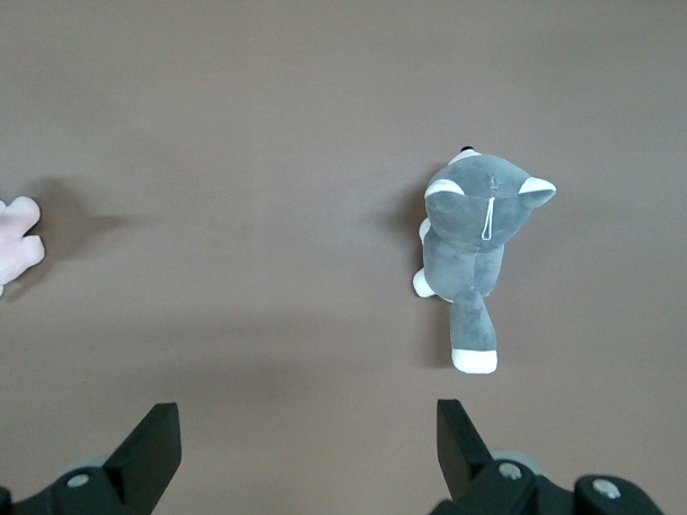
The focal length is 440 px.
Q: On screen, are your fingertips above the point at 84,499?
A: Yes.
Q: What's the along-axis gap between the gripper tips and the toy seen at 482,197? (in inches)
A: I'd say 12.3 inches.
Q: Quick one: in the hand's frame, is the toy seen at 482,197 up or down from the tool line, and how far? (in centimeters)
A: The gripper should go 8.0 centimeters up.
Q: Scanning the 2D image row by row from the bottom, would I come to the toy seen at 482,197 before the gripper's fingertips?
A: No.
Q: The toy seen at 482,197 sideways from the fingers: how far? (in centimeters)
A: Best guess: 16.9 centimeters to the right.
